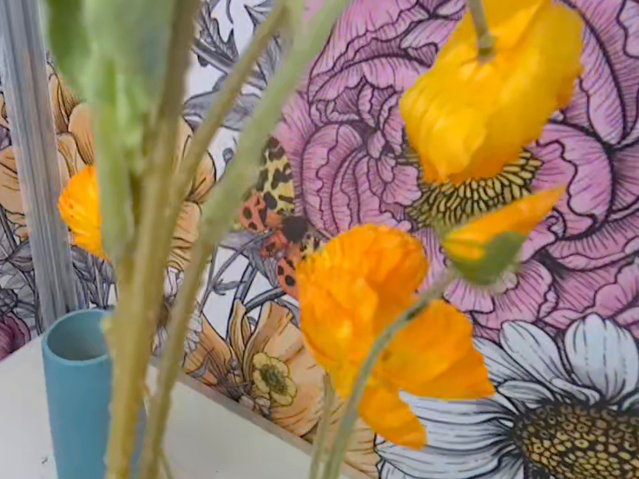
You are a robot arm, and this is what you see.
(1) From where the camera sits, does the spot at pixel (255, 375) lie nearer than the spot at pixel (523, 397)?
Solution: No
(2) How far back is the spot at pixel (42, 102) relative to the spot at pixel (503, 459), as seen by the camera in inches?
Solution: The spot at pixel (42, 102) is farther by 3.8in.
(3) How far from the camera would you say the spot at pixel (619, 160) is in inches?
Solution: Roughly 18.5in.
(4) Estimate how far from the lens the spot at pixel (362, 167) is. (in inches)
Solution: That's 21.5in.
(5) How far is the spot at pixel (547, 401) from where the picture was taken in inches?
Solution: It's 21.4in away.
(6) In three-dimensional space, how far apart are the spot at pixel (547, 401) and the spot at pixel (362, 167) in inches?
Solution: My estimate is 8.9in.
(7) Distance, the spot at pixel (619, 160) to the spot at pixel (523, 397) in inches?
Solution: I'd say 7.2in.
